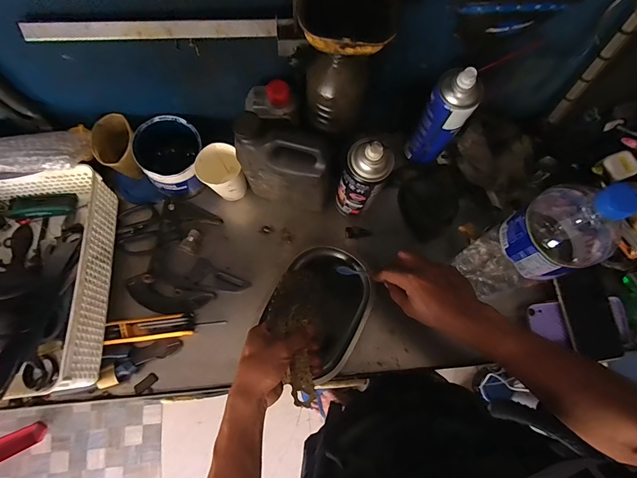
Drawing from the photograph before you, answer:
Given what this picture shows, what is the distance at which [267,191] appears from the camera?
1.878 feet

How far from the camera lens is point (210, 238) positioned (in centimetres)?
61.4

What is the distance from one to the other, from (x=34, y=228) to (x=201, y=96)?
0.36 m

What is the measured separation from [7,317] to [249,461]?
0.39 meters

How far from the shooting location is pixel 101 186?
21.96 inches

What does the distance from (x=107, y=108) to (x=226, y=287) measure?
0.33m

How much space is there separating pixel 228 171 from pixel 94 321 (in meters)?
0.31

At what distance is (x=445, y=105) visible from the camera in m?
0.49

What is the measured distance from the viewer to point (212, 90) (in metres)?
0.53

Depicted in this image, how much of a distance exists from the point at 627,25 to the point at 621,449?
0.47 m

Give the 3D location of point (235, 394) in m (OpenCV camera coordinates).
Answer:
(-0.099, 0.185, 0.411)

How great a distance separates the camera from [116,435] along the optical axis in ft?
4.12

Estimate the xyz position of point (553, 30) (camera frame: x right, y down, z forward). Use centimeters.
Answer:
(32.4, -28.6, 49.9)

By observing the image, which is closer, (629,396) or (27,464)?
(629,396)

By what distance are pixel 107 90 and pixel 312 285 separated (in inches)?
16.11

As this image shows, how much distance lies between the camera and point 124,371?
0.53 metres

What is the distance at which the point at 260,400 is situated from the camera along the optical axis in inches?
16.65

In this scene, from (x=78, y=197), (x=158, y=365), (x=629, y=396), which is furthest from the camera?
(x=78, y=197)

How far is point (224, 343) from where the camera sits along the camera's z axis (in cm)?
55.8

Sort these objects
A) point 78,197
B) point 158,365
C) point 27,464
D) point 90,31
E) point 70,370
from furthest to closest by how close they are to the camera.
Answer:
point 27,464 > point 78,197 > point 158,365 > point 70,370 > point 90,31

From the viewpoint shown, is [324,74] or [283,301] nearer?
[324,74]

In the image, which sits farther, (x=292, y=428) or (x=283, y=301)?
(x=292, y=428)

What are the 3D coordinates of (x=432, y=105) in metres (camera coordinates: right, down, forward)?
(0.162, -0.188, 0.509)
